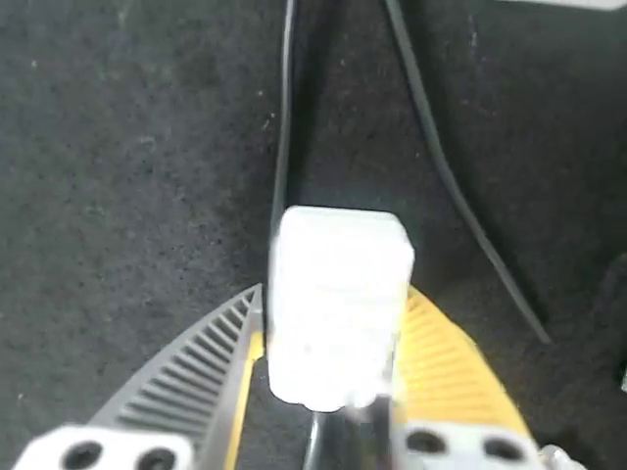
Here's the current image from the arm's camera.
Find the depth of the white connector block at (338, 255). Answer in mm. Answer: around 95 mm
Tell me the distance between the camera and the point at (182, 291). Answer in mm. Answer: around 124 mm
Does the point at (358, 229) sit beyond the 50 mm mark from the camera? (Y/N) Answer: Y
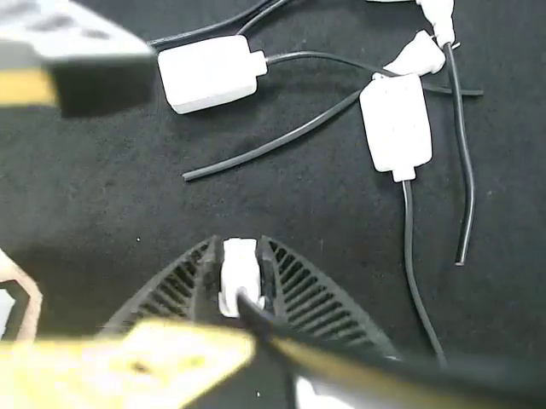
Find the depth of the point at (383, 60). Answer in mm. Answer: around 237 mm
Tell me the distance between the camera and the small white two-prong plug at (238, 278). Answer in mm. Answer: around 119 mm
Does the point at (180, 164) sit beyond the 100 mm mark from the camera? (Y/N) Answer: Y
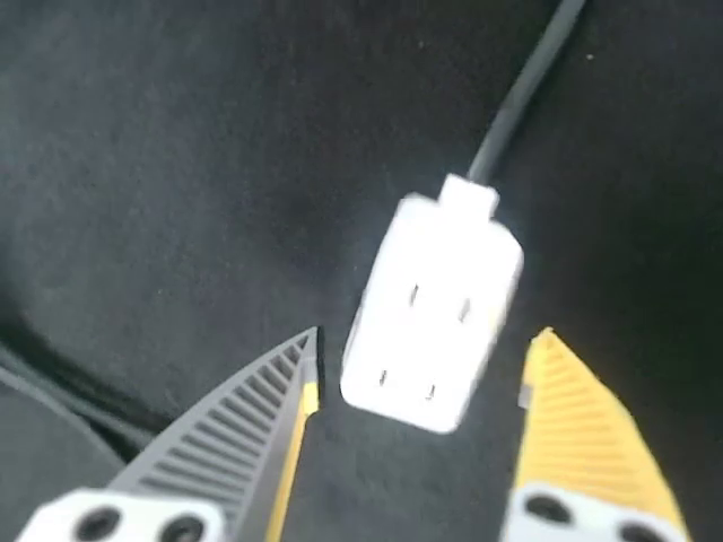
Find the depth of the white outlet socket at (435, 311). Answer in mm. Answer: around 113 mm
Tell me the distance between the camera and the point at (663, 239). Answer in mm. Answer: around 130 mm
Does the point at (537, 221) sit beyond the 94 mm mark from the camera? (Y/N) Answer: Y
